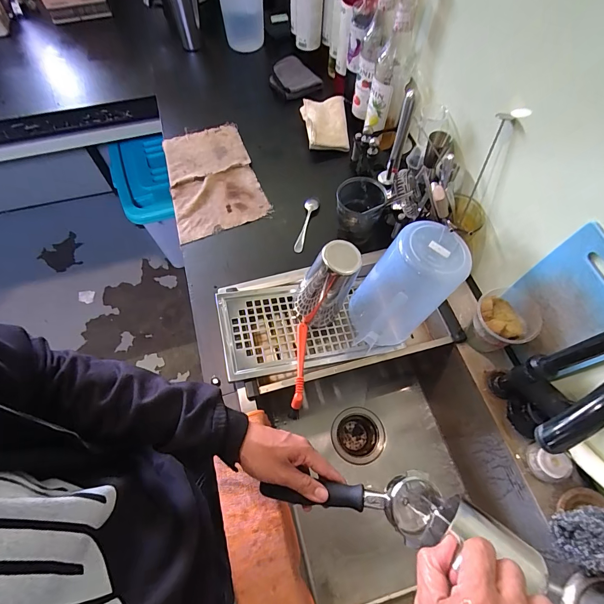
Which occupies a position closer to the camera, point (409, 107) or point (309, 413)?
point (409, 107)

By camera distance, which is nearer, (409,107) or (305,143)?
(409,107)

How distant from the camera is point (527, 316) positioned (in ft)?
1.705

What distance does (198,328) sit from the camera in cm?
65.7

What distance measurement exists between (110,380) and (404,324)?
443 millimetres

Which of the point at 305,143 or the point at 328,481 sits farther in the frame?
the point at 305,143

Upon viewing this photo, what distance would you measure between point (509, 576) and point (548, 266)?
1.238 ft

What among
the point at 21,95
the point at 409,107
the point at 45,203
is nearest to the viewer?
the point at 409,107

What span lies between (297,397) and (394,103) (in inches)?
24.46

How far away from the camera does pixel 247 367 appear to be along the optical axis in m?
0.550

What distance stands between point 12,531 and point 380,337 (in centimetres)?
53.6

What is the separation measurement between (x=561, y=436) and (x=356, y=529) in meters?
0.508

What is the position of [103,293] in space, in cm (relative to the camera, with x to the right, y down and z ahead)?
(-93.2, -4.2, 161.0)

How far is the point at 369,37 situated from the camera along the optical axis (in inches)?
27.46

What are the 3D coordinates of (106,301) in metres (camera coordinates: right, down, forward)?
(-0.903, -0.003, 1.586)

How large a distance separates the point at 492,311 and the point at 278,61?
0.846 meters

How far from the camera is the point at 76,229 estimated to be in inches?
68.21

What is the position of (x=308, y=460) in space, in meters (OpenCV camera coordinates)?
(0.008, 0.197, 0.426)

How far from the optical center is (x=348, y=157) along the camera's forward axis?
2.567 ft

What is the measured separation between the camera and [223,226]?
0.691m

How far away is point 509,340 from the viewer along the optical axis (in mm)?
494

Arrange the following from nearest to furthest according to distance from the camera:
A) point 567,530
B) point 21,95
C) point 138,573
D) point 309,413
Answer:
point 138,573 → point 567,530 → point 309,413 → point 21,95

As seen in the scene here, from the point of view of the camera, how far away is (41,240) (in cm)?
171.2
